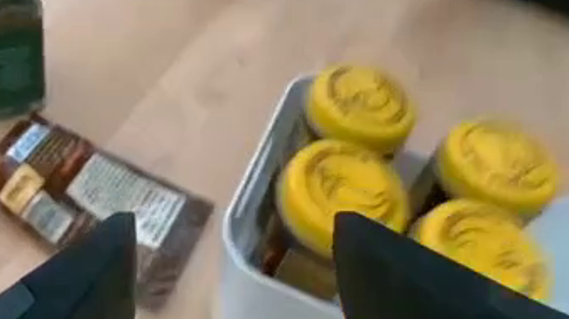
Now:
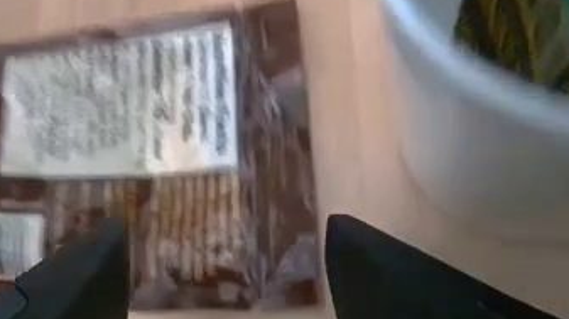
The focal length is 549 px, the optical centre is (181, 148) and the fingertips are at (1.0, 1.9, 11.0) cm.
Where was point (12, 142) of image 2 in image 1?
[76, 183]
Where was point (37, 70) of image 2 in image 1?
[103, 164]
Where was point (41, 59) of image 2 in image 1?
[107, 161]
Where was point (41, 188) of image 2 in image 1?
[78, 207]
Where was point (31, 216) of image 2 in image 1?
[68, 216]
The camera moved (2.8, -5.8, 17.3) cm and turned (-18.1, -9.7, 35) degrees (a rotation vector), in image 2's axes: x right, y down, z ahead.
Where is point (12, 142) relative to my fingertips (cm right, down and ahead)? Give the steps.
In image 1: (76, 183)
Lens distortion: small
Corrected for the turn = (76, 183) rotated by (18.1, 9.7, -35) degrees = (151, 45)
Shift in x = 151 − 12 = 139 px
Pixels from centre = 151 − 181 = -30 px
Depth = (focal length × move right − pixels from centre × move ahead) ÷ shift = (549 × 2.8 − (-30) × 17.3) ÷ 139 = (1537.2 − (-519)) ÷ 139 = 2056.2 ÷ 139 = 14.8 cm
Right of the camera = (x − centre x) × depth ÷ focal length = (12 − 181) × 14.8 ÷ 549 = -4.6 cm
Down from the camera = (y − centre y) × depth ÷ focal length = (142 − 148) × 14.8 ÷ 549 = -0.2 cm
Offset = (right, down, depth) − fingertips = (-4.6, -0.2, 14.8) − (1.0, 1.9, 11.0) = (-5.6, -2.1, 3.8) cm
Between the fingers? no
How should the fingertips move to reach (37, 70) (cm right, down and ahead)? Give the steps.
In image 1: (103, 164)
Lens distortion: small
Corrected for the turn = (103, 164) rotated by (18.1, 9.7, -35) degrees = (162, 13)
Shift in x = 162 − 37 = 125 px
Pixels from centre = 162 − 181 = -19 px
Depth = (focal length × move right − pixels from centre × move ahead) ÷ shift = (549 × 2.8 − (-19) × 17.3) ÷ 125 = (1537.2 − (-328.7)) ÷ 125 = 1865.9 ÷ 125 = 14.9 cm
Right of the camera = (x − centre x) × depth ÷ focal length = (37 − 181) × 14.9 ÷ 549 = -3.9 cm
Down from the camera = (y − centre y) × depth ÷ focal length = (70 − 148) × 14.9 ÷ 549 = -2.1 cm
Offset = (right, down, depth) − fingertips = (-3.9, -2.1, 14.9) − (1.0, 1.9, 11.0) = (-4.9, -4.0, 3.9) cm
Between the fingers? no
